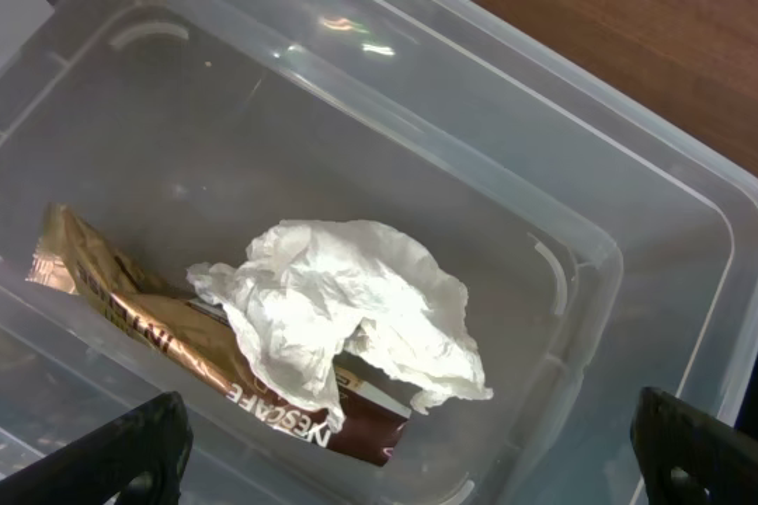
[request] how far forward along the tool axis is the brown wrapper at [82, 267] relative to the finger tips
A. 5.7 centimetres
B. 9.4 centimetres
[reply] B.
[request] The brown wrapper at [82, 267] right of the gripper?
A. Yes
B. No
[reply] B.
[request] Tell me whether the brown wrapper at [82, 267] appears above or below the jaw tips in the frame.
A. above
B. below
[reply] A.
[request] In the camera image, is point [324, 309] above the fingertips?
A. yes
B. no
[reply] A.
